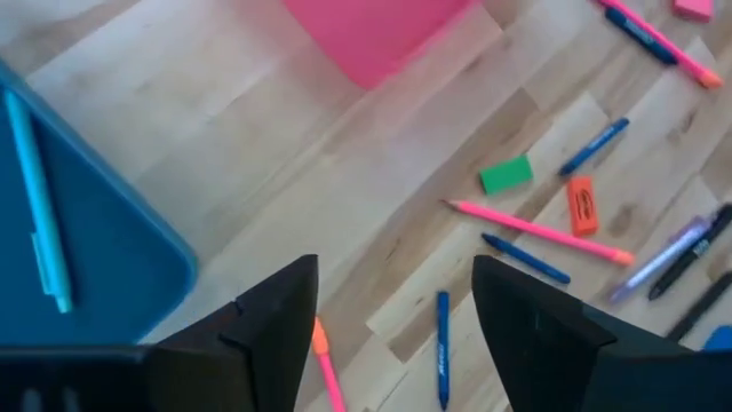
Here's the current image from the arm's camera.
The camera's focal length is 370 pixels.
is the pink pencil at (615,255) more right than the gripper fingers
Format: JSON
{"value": true}
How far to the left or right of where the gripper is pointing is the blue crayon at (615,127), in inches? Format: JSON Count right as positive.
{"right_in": 8.2}
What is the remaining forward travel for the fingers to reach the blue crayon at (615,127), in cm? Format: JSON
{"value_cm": 23.5}
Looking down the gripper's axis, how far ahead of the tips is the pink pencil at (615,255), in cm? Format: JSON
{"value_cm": 18.8}
